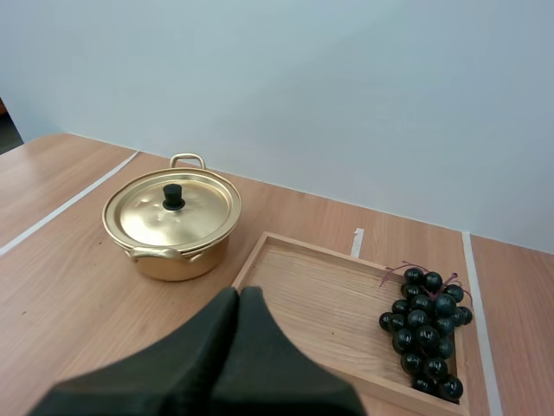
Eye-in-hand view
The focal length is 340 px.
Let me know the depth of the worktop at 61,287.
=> 0.404 m
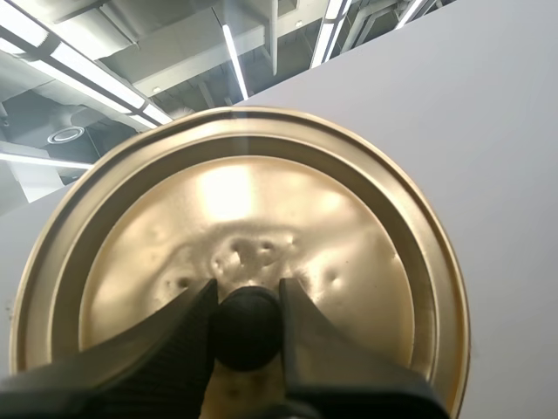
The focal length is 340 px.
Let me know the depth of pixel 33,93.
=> 1.903 m
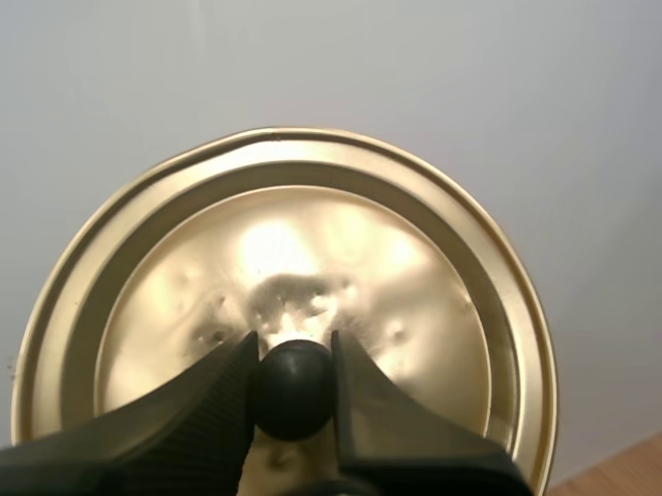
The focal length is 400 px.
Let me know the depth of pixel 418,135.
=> 0.366 m
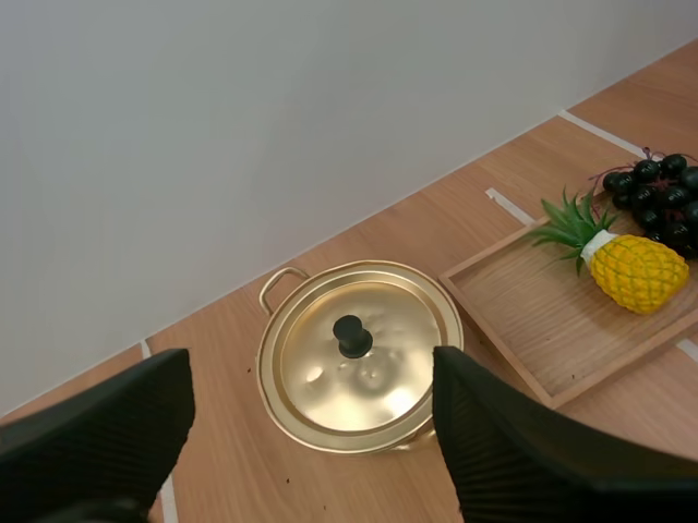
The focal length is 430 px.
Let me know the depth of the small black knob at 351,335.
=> 0.317 m
